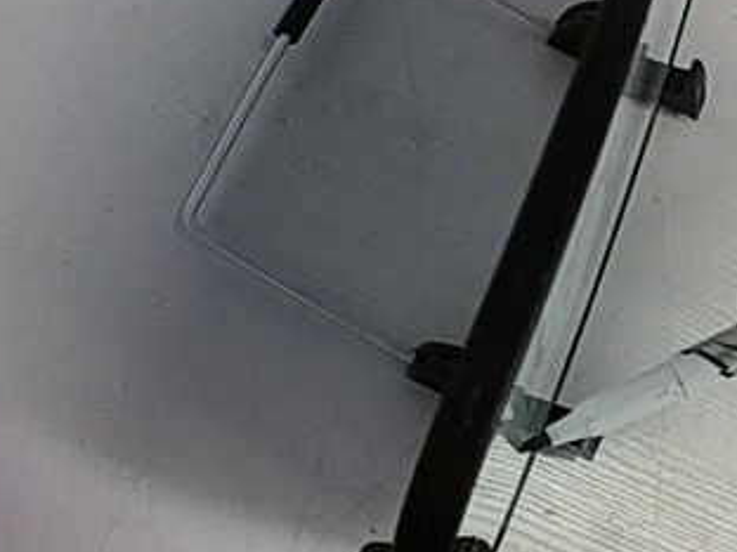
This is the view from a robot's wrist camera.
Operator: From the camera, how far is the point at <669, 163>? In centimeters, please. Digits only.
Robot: 32.6
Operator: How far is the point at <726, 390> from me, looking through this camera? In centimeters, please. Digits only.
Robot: 30.5
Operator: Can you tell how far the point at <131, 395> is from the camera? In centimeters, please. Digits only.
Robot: 27.9
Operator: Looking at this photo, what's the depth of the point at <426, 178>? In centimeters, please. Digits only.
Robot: 31.1
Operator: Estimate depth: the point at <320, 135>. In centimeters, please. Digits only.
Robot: 31.0
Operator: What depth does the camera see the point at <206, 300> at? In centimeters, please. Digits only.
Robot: 29.0
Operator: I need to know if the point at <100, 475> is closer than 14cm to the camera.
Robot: no
